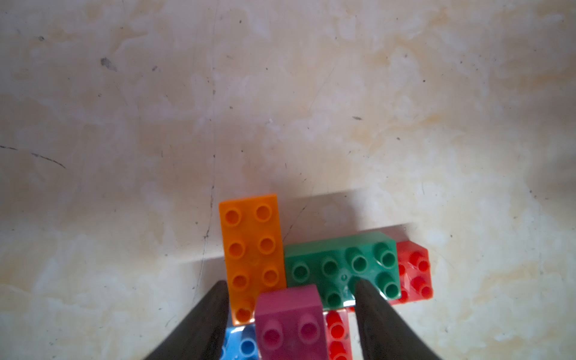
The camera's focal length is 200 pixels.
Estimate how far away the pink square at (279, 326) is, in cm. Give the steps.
Real size ≈ 3.0 cm
Edges: (255, 329), (324, 321)
Size in the image = √((324 - 255)² + (329 - 321)²) = 69 px
Depth = focal length · real size / size in the image = 200 · 3.0 / 69 = 8.7 cm
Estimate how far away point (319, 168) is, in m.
0.15
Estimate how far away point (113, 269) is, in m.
0.14
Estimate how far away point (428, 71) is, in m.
0.15
